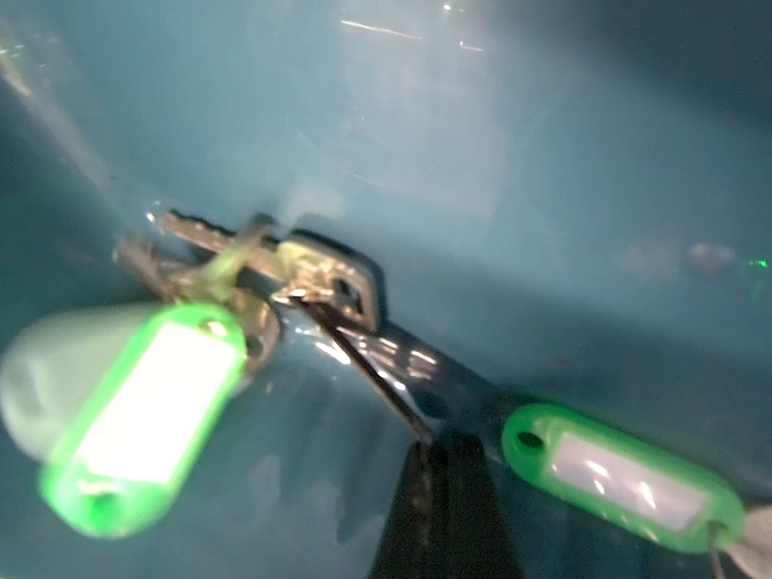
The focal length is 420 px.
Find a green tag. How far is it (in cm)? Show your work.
Pixel: (631, 483)
Edge pixels: (606, 520), (640, 441)
Size in pixels = sqrt((640 - 606)^2 + (520 - 441)^2) = 86 px
Actual size ≈ 2.0 cm
Depth = focal length * actual size / size in pixels = 420 * 2.0 / 86 = 9.8 cm
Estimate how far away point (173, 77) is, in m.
0.069
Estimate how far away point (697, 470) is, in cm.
9.0
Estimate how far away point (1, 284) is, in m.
0.087
